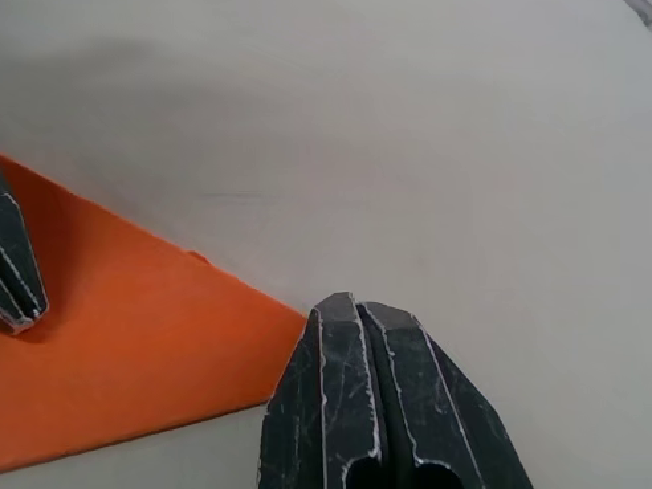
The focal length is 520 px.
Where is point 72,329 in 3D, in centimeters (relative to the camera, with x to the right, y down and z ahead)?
(-4.5, 1.5, 9.1)

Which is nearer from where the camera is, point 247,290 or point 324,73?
point 247,290

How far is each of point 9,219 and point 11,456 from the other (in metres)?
0.040

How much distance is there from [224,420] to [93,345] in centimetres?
2.7

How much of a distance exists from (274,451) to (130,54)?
11.5 cm

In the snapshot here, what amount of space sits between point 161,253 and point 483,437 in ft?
0.230

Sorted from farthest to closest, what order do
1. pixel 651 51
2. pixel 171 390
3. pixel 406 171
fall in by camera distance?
pixel 651 51, pixel 406 171, pixel 171 390

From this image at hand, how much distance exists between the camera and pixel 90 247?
104 millimetres

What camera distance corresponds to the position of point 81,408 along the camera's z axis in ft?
0.282

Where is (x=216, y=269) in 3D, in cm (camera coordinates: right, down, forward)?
(-2.2, 0.5, 10.4)

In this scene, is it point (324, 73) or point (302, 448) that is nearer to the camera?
point (302, 448)

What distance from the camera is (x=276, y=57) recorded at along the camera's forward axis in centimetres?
14.6

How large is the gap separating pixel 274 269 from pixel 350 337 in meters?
0.035

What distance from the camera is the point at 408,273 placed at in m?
0.113

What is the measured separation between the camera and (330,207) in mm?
120

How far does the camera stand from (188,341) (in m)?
0.096

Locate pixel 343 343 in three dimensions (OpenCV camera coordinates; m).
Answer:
(0.003, 0.014, 0.074)

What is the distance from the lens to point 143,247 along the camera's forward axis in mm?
104

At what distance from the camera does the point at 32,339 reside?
88 mm

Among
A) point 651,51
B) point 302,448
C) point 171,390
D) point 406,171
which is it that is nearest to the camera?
point 302,448

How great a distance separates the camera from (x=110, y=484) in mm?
81

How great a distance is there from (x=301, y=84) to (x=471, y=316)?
7.7cm

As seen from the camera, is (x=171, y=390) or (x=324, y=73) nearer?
(x=171, y=390)
